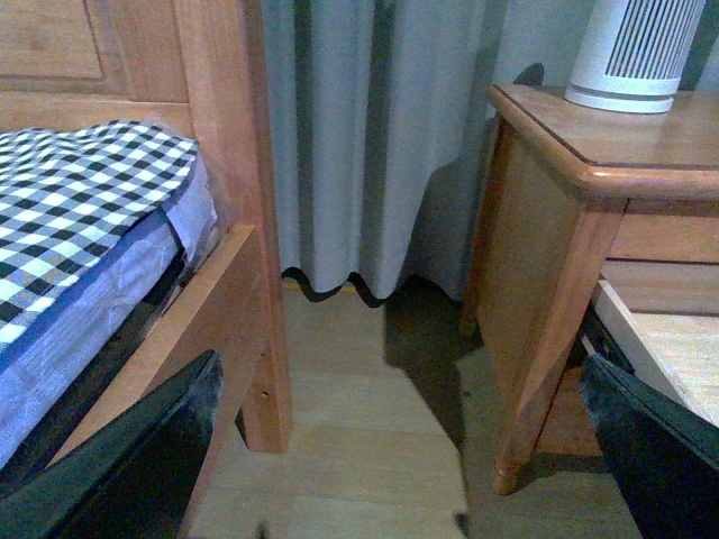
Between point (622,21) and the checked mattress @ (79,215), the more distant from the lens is point (622,21).
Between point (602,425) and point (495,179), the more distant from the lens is point (495,179).
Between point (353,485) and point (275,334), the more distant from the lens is point (353,485).
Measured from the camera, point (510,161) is 61.7 centimetres away.
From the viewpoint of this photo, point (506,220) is 62.5 centimetres away.
